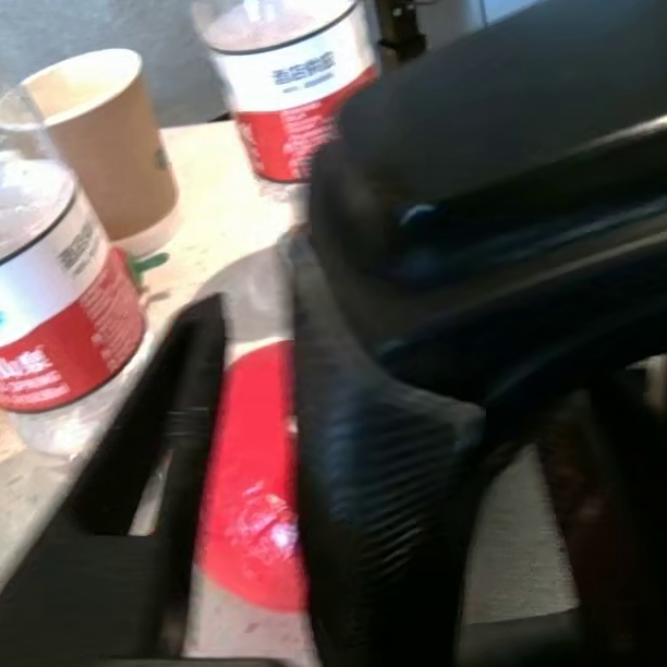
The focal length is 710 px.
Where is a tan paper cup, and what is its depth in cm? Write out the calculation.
Location: (124, 178)
Edge pixels: (73, 57), (170, 236)
Span in pixels = sqrt((170 - 73)**2 + (236 - 57)**2) = 204 px
Physical span ~ 10.8 cm
Distance = focal length * physical span / span in pixels = 710 * 10.8 / 204 = 37.6 cm
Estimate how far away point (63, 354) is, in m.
0.23
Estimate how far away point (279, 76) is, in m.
0.27
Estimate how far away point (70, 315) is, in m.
0.23
